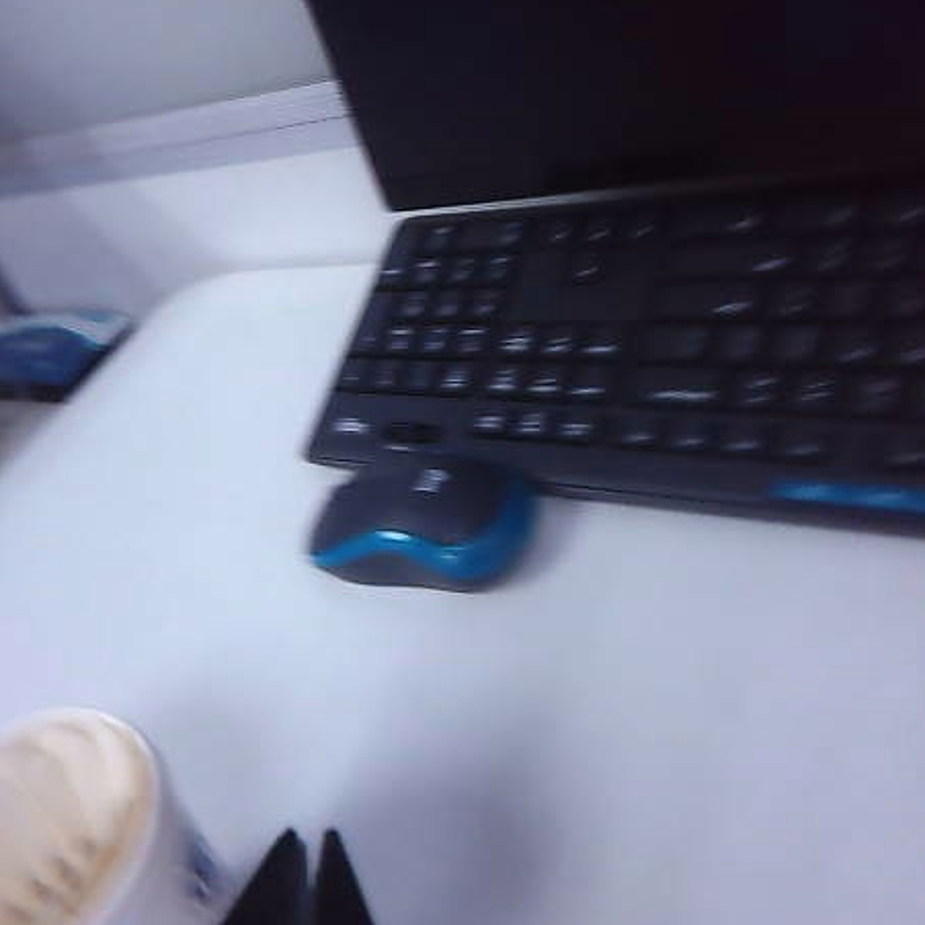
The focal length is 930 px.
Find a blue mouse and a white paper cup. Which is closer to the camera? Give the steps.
Blue mouse: pixel (421, 519), depth: about 34.5 cm
White paper cup: pixel (56, 858), depth: about 22.7 cm
Depths: 22.7 < 34.5
Closer to the camera: white paper cup
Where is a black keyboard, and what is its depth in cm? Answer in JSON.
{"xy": [823, 351], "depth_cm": 33.0}
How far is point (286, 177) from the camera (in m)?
0.55
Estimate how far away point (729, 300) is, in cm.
35.7
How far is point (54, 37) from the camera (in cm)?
56.1
